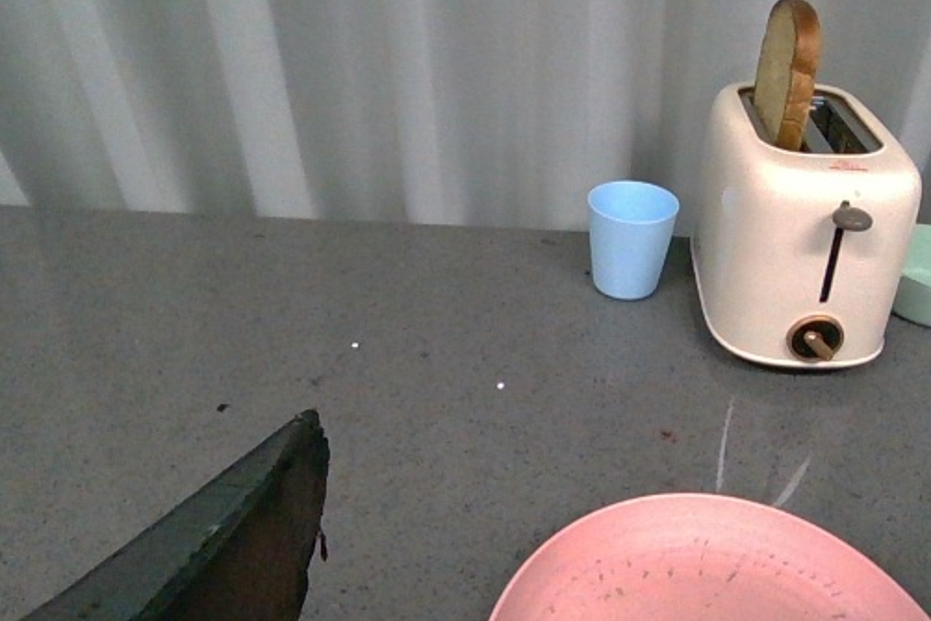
alignment move for the pink plate at x=724, y=616?
Answer:
7.6 centimeters to the right, 27.5 centimeters down.
What's the camera depth reading for the pink plate at x=724, y=616?
Answer:
38.6 centimeters.
